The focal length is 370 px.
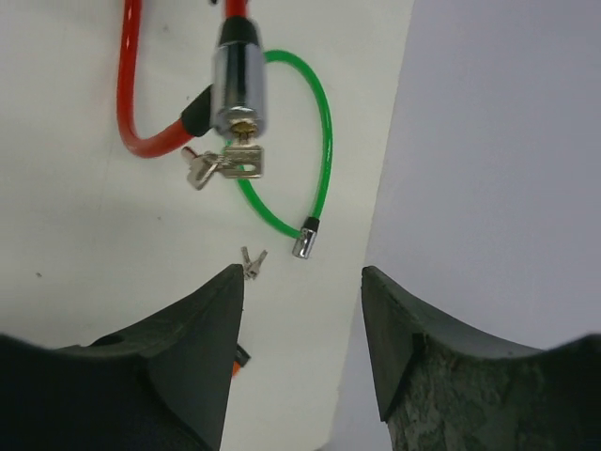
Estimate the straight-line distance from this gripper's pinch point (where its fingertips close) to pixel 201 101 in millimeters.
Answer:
99

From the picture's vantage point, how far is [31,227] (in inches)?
10.80

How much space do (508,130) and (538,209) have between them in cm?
12.6

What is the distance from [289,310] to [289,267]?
0.065 m

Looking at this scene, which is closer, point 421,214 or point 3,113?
point 3,113

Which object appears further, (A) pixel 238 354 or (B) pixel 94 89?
(A) pixel 238 354

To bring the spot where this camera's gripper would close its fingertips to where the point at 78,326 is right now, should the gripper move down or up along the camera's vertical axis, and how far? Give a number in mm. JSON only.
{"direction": "down", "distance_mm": 64}

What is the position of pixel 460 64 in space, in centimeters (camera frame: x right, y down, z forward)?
(25.4, -26.7, 58.9)

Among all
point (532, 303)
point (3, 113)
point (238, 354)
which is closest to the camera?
point (3, 113)

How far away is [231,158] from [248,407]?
17.03 inches

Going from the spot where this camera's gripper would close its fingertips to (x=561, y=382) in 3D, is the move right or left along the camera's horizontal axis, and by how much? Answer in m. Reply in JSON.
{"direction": "right", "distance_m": 0.027}

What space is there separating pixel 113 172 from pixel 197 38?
15.3cm

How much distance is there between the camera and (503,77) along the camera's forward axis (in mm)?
546

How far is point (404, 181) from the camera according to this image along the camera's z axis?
0.631 meters

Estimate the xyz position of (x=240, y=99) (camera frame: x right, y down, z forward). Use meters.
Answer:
(-0.026, -0.055, 0.153)

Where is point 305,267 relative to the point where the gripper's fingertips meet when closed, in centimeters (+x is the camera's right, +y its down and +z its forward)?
(0.3, 3.6, 38.7)

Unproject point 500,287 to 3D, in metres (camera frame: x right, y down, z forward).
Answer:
(0.282, 0.082, 0.522)

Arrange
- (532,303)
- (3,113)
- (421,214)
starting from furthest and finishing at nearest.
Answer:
(421,214) > (532,303) > (3,113)

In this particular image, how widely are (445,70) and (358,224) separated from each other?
0.955 ft

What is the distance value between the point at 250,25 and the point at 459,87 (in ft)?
1.684

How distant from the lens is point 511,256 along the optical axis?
0.518 m

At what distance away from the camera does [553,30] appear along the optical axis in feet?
1.677

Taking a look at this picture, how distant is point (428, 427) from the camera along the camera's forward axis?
0.236 ft

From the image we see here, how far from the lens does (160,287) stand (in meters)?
0.364

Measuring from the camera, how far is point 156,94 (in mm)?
330

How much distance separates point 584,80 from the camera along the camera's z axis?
0.483m

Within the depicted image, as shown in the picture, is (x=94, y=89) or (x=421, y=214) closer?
(x=94, y=89)
